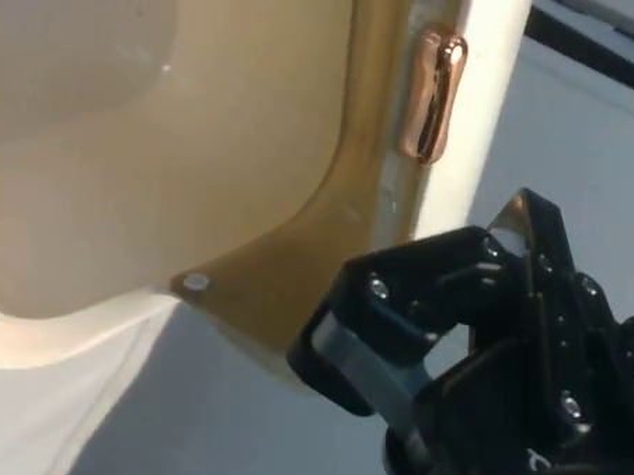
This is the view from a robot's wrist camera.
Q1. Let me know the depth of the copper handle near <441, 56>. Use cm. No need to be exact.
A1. Roughly 26 cm from the viewpoint.

